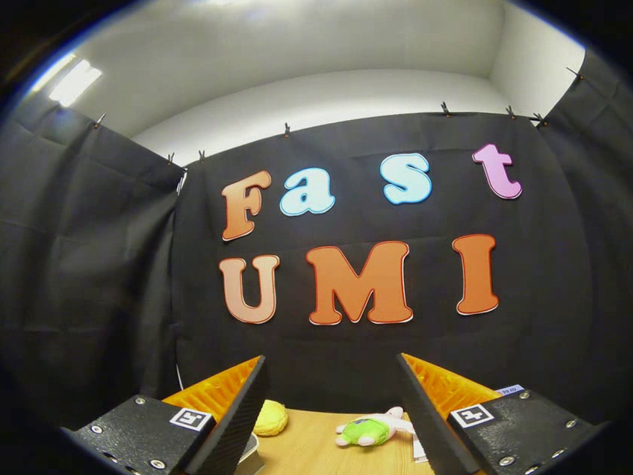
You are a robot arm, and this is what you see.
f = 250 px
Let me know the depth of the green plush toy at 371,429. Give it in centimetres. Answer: 38.6
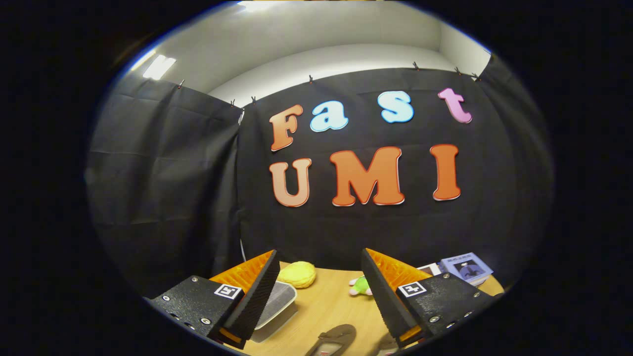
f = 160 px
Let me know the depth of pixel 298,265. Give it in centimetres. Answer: 59.8
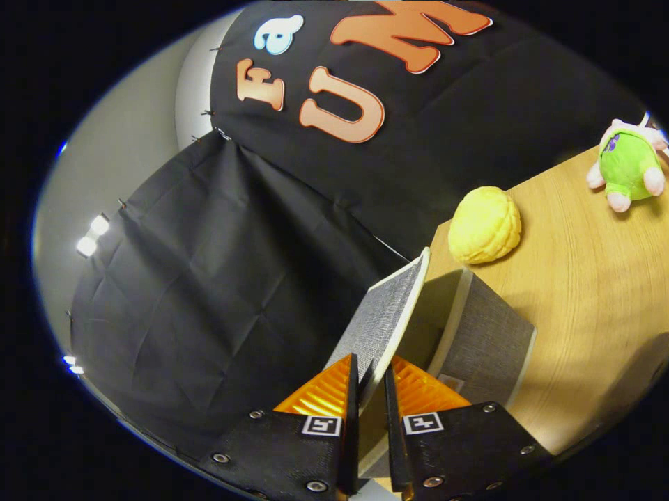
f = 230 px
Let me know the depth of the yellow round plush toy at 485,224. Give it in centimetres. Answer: 31.5
